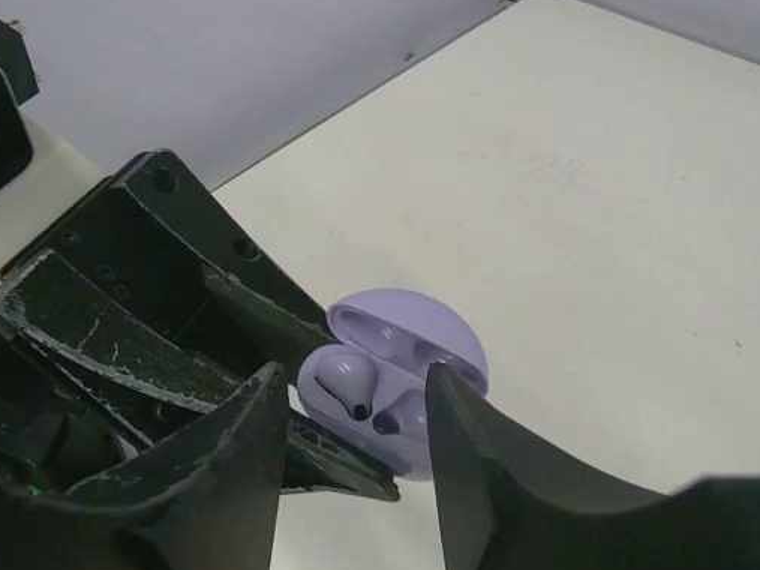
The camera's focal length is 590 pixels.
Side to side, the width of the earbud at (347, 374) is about 1.7 centimetres.
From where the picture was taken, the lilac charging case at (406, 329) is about 14.8 centimetres away.
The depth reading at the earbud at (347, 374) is 15.5 centimetres.
